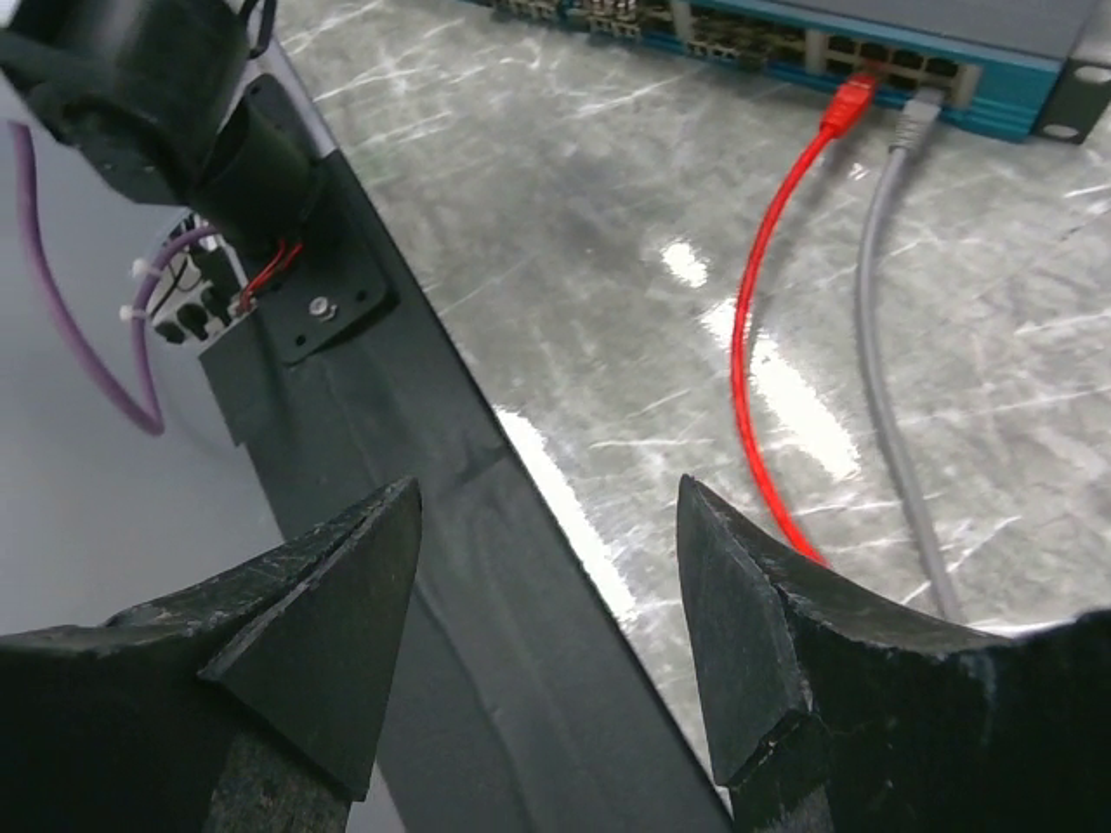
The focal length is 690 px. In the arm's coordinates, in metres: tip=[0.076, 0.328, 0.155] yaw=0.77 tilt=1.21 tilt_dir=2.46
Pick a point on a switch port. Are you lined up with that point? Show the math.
Switch port: at (853, 77)
Spot straight below the gripper: (667, 563)
Offset right in the picture ≈ 0.093 m
Offset up in the picture ≈ 0.202 m
Picture right, in the arm's axes = (cos(yaw), sin(yaw)) = (cos(0.77), sin(0.77)) = (0.718, 0.696)
Picture up, in the arm's axes = (-sin(yaw), cos(yaw)) = (-0.696, 0.718)
Move = offset right · picture right + offset up · picture up = 0.093 · (0.718, 0.696) + 0.202 · (-0.696, 0.718) = (-0.074, 0.210) m
New position = tip + move = (0.076, 0.328) + (-0.074, 0.210) = (0.002, 0.538) m
Distance to move = √((-0.074)² + 0.210²) = 0.223 m
Lined up (within 0.02 m)? 0.223 ≥ 0.02, so no
